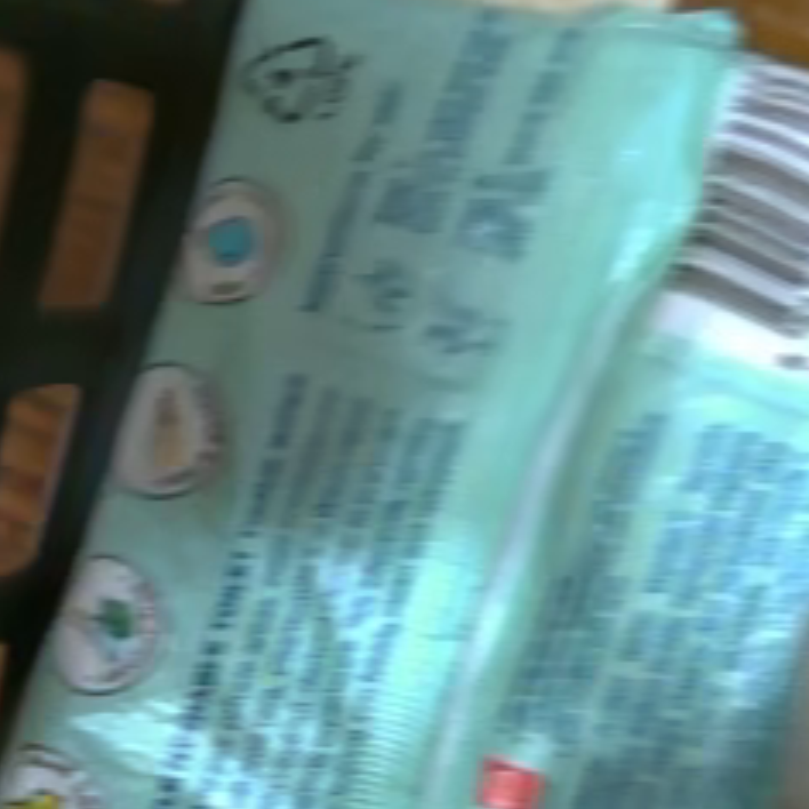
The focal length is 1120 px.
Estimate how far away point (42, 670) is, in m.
0.108
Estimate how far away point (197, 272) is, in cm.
10.6
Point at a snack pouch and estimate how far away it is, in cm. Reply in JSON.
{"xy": [454, 155], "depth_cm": 10.1}
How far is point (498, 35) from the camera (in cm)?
10.2
